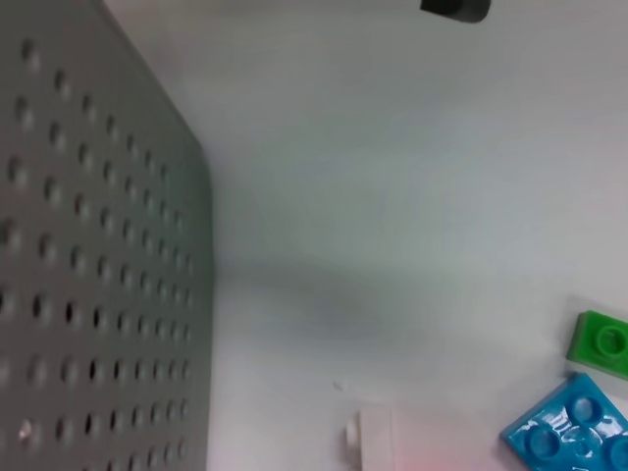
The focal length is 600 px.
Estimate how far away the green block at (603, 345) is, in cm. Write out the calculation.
True size ≈ 1.6 cm
Endpoints: (596, 367), (613, 317)
Apparent size = √((613 − 596)² + (367 − 317)²) = 53 px
Depth = focal length × true size / apparent size = 600 × 1.6 / 53 = 18.1 cm
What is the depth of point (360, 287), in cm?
20.2
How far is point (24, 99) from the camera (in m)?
0.098
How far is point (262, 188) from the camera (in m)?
0.213
